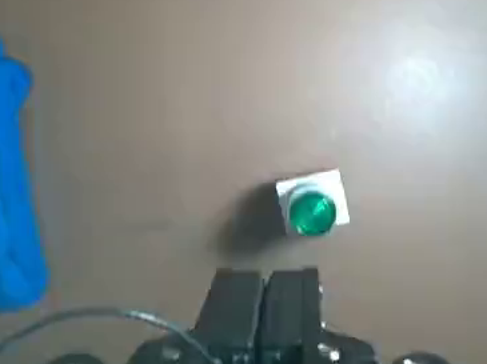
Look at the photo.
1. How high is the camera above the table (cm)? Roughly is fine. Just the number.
34
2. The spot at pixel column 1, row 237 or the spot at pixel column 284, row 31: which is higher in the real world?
spot at pixel column 1, row 237
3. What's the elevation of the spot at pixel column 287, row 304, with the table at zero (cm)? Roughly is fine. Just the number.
22
